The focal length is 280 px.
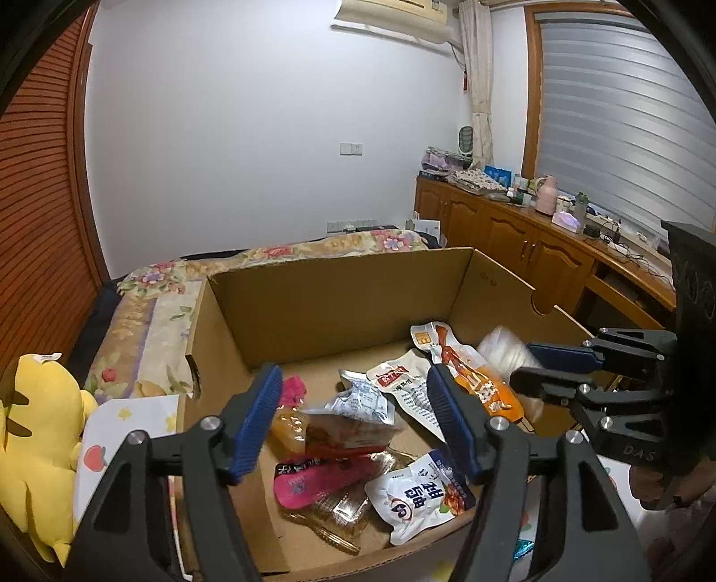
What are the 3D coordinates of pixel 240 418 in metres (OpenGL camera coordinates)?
(-0.036, -0.038, -0.076)

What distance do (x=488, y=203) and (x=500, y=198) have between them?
121 mm

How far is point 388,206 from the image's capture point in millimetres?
2156

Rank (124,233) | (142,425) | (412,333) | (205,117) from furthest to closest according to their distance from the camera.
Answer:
1. (124,233)
2. (205,117)
3. (412,333)
4. (142,425)

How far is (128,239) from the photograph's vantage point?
1444 millimetres

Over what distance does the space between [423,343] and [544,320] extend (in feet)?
0.476

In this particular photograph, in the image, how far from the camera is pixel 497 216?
4.715 ft

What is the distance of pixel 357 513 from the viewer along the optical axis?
0.151m

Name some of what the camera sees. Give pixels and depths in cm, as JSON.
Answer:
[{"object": "silver-and-red pouch", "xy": [347, 430], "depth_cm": 15.7}, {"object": "cardboard box", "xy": [340, 296], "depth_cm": 28.2}]

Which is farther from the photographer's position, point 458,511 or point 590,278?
point 590,278

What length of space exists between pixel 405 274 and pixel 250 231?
1799 millimetres

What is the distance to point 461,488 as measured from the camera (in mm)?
180

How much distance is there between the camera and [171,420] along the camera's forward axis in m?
0.217

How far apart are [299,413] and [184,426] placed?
0.424 ft

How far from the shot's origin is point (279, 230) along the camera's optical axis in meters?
1.925

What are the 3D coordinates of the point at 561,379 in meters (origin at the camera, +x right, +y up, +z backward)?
(0.115, -0.046, -0.117)

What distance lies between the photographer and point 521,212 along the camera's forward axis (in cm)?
130.2

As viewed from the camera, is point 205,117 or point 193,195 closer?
point 205,117
